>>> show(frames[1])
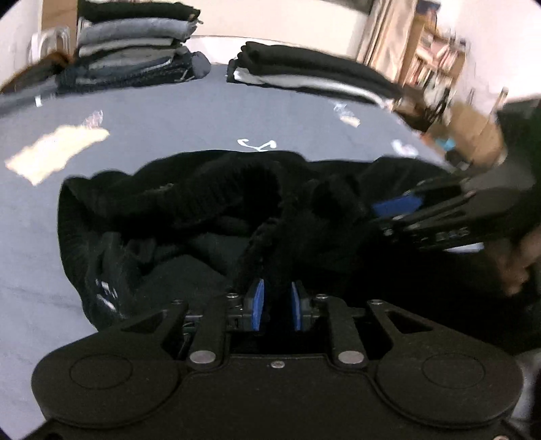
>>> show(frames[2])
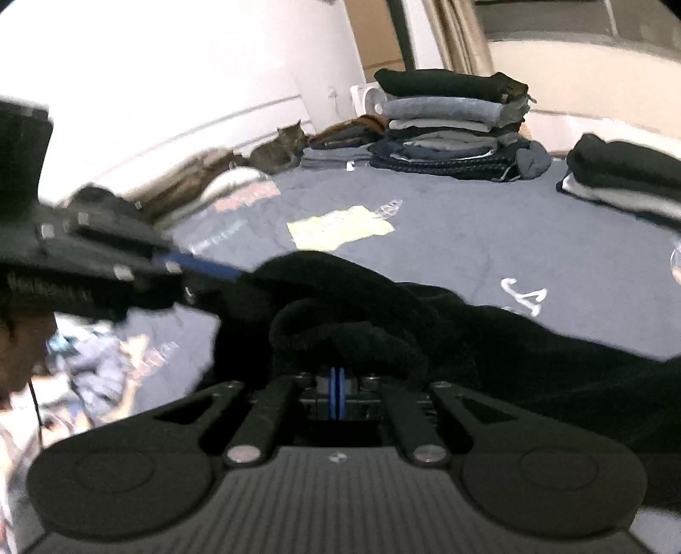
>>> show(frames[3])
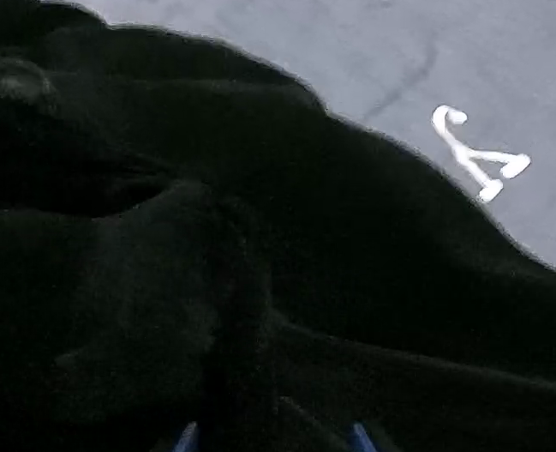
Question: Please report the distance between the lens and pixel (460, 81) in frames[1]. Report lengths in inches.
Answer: 53.7 in.

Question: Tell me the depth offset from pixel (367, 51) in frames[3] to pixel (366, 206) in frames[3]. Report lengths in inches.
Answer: -6.5 in.

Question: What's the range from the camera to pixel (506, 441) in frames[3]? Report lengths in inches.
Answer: 7.7 in.

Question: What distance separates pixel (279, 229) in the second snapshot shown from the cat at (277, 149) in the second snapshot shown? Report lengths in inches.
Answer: 30.3 in.

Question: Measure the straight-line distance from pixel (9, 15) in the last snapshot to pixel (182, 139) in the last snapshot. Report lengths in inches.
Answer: 6.1 in.

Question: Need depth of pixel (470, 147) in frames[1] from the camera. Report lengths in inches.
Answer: 54.4 in.

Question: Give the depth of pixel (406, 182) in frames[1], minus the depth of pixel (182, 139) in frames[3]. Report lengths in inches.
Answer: 4.2 in.

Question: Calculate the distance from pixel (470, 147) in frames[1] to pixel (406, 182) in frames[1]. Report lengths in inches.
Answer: 64.3 in.

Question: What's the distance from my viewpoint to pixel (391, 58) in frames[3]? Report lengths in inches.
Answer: 16.1 in.

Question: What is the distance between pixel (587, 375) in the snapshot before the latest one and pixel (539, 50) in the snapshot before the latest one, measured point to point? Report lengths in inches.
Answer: 65.1 in.

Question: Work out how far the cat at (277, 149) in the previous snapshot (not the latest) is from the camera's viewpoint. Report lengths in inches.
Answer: 51.3 in.

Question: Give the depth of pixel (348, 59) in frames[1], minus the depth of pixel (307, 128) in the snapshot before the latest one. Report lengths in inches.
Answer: -36.3 in.

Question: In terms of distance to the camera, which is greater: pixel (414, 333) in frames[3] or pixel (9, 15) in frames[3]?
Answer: Pixel (9, 15) in frames[3].

